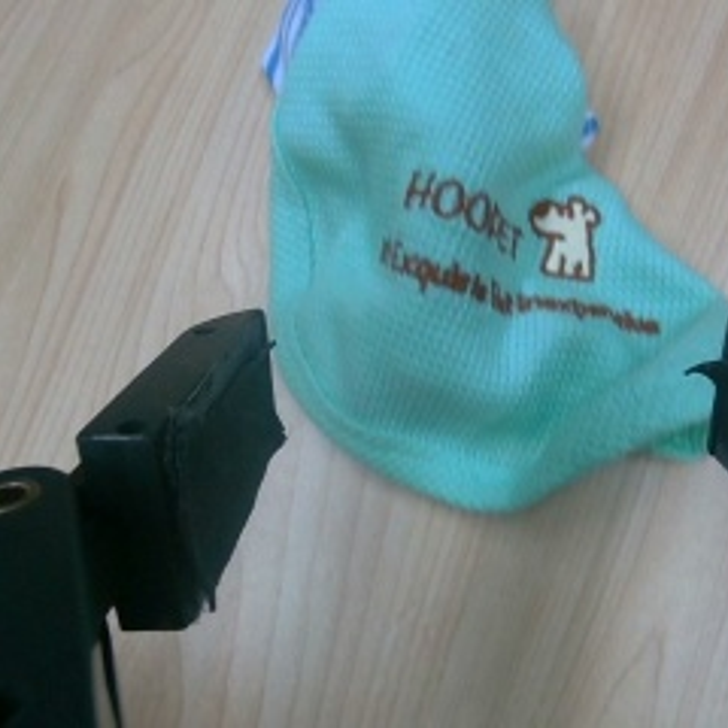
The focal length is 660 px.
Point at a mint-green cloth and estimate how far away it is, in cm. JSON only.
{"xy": [492, 323], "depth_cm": 16.8}
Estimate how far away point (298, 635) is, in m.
0.186
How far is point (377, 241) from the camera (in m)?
0.174
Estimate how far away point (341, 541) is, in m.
0.189
